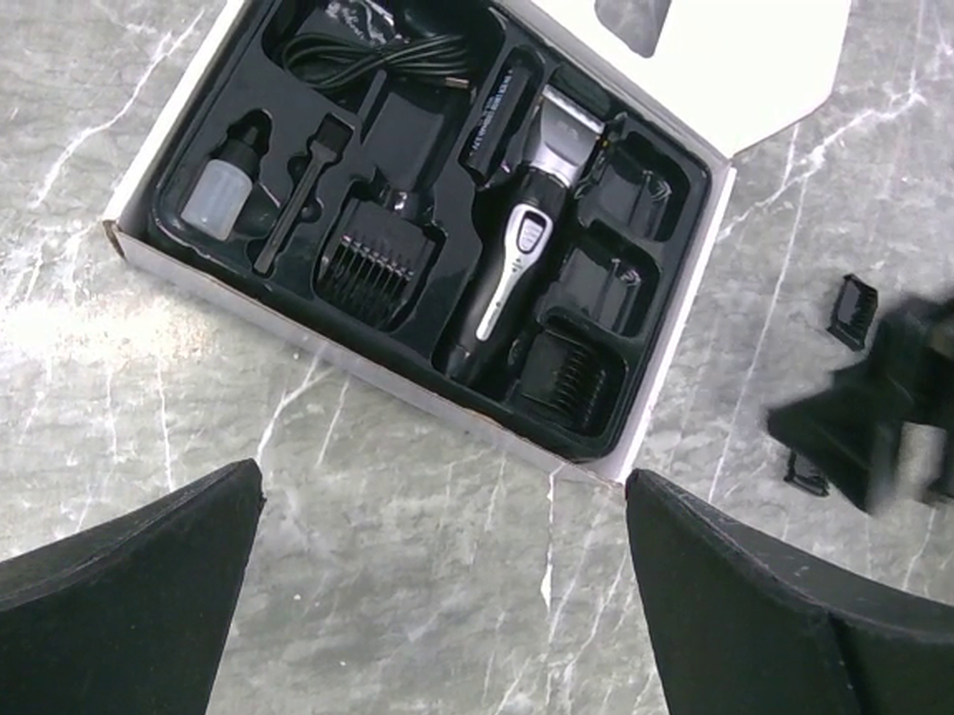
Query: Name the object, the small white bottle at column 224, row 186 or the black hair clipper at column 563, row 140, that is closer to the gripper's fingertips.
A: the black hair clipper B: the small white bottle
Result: B
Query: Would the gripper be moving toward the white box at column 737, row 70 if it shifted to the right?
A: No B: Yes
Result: B
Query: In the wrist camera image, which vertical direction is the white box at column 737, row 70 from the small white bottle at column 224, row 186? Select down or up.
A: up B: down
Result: A
